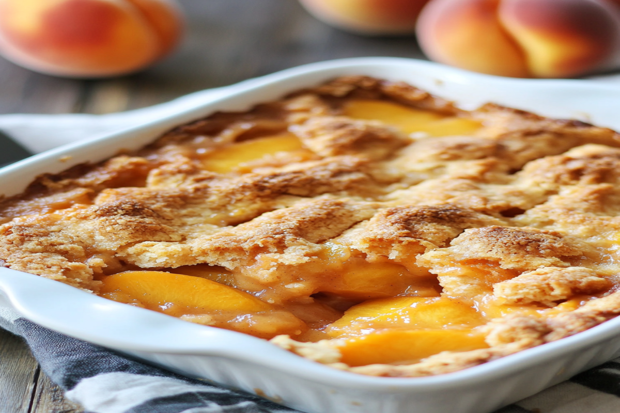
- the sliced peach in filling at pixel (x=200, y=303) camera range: 0.32 m
